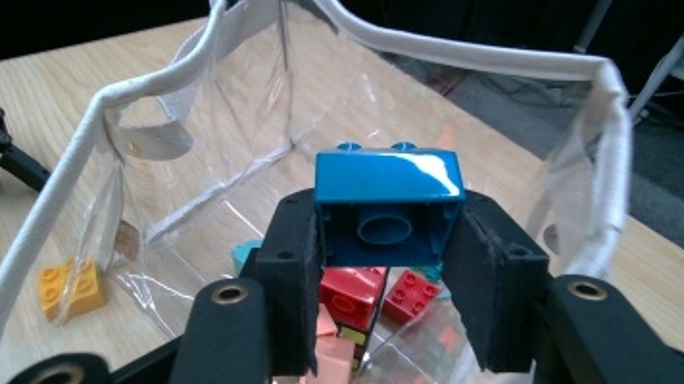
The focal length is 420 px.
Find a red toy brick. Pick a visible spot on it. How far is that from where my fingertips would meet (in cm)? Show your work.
Where the fingertips would meet: at (382, 216), depth ≈ 11.2 cm
Red toy brick: at (414, 292), depth ≈ 29.7 cm
Ahead = object depth - fingertip depth = 29.7 - 11.2 = 18.5 cm
Right of the fingertips ≈ 3.7 cm
Down from the fingertips ≈ 6.5 cm
Total distance = √(ahead² + right² + down²) = √(18.5² + 3.7² + 6.5²) = 20.0 cm
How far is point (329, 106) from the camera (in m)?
0.467
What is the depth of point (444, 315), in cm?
30.6
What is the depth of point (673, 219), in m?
1.331
